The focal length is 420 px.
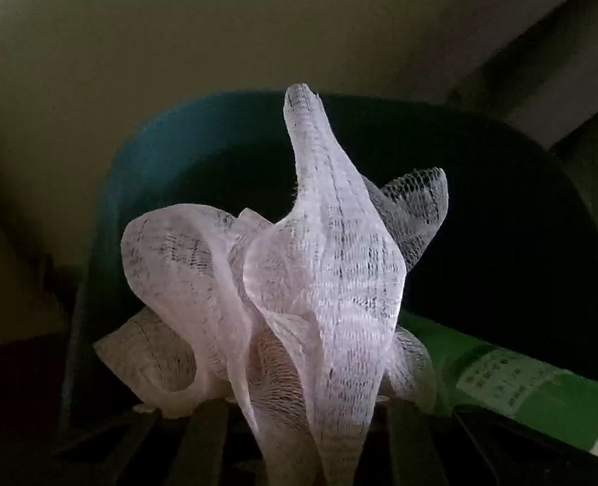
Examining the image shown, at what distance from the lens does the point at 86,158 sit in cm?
49.6

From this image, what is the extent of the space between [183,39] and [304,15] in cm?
12.2

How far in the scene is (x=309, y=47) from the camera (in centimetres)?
40.2

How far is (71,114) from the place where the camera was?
0.429 metres

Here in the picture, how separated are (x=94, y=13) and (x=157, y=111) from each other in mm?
147

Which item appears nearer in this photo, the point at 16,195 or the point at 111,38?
the point at 111,38

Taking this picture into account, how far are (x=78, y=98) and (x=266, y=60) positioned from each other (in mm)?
217

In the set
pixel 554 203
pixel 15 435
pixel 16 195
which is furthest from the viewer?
pixel 15 435

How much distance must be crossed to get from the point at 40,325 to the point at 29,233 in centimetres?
21.1

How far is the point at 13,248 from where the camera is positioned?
0.507 metres

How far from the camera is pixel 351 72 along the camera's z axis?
1.417ft

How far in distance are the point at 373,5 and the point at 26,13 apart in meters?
0.346

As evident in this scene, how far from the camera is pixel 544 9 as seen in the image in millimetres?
248

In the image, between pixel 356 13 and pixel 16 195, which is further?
pixel 16 195

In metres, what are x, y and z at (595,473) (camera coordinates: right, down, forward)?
(0.056, 0.042, 0.055)

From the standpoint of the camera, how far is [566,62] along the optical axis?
24.7 centimetres

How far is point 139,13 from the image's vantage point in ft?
1.125

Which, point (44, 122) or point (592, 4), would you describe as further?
point (44, 122)

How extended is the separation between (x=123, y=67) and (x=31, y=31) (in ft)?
0.378

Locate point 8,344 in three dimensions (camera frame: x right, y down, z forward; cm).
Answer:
(-59.9, 19.7, 69.5)

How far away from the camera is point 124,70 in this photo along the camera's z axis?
39.6 centimetres

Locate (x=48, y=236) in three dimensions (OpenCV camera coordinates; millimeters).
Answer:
(-425, -18, 624)

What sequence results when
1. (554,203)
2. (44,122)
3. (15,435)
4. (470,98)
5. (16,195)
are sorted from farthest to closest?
(15,435) → (16,195) → (44,122) → (470,98) → (554,203)
